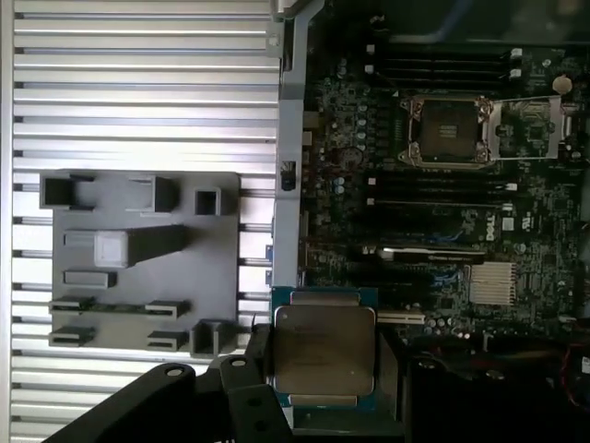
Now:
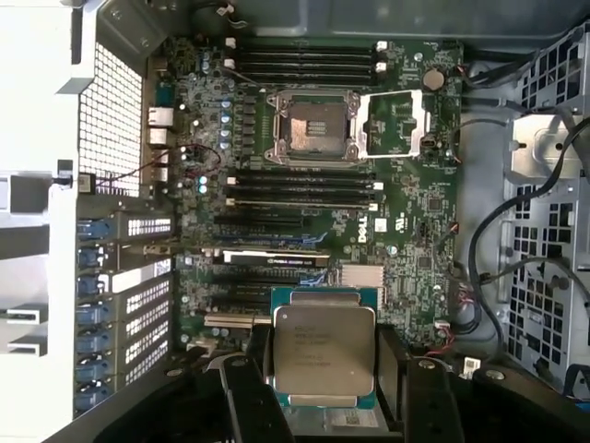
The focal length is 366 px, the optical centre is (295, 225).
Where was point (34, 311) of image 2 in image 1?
[171, 307]
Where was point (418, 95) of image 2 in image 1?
[557, 100]
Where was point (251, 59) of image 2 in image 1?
[388, 65]
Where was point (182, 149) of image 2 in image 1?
[321, 150]
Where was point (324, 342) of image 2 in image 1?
moved
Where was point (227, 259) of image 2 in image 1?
[387, 256]
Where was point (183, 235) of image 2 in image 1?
[318, 234]
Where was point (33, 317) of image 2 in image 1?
[170, 312]
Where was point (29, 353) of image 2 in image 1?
[165, 348]
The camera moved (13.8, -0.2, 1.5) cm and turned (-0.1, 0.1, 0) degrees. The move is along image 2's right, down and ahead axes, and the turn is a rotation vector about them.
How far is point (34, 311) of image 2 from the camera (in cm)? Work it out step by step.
In image 1: (171, 307)
Lens distortion: small
Without the rotation = (171, 307) rotated by (0.1, -0.1, 0) degrees = (170, 306)
Shift in x = 170 - 34 = 136 px
Pixels from centre = 170 - 295 = -125 px
Depth = (focal length * move right - pixels from centre * move ahead) / shift = (366 * 13.8 - (-125) * 1.5) / 136 = (5050.8 - (-187.5)) / 136 = 5238.3 / 136 = 38.5 cm
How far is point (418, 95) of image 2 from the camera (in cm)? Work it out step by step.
In image 1: (557, 100)
Lens distortion: small
Without the rotation = (557, 100) rotated by (0.1, -0.1, 0) degrees = (556, 99)
Shift in x = 556 - 418 = 138 px
Pixels from centre = 556 - 295 = 261 px
Depth = (focal length * move right - pixels from centre * move ahead) / shift = (366 * 13.8 - 261 * 1.5) / 138 = (5050.8 - 391.5) / 138 = 4659.3 / 138 = 33.8 cm
